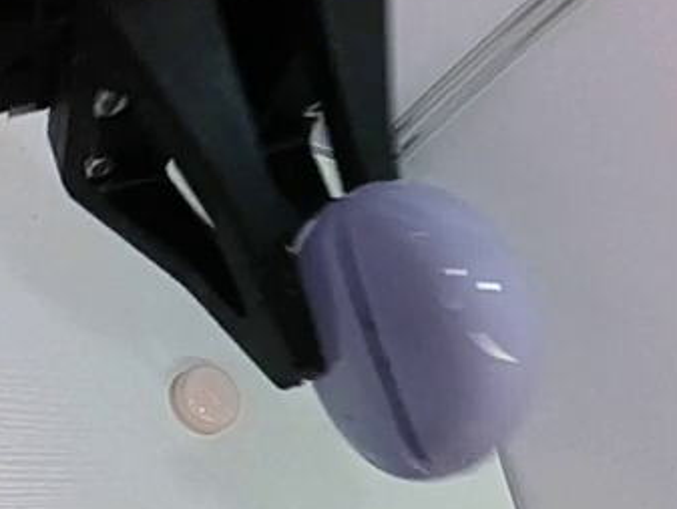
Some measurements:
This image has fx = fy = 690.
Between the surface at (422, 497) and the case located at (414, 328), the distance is 50.2 cm.
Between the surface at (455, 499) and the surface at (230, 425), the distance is 22.2 cm.
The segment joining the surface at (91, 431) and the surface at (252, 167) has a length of 36.2 cm.
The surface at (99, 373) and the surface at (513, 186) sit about 46.0 cm from each other.
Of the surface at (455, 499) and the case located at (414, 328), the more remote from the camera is the surface at (455, 499).
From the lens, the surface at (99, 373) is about 44.9 cm away.
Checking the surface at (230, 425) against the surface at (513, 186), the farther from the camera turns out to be the surface at (513, 186).
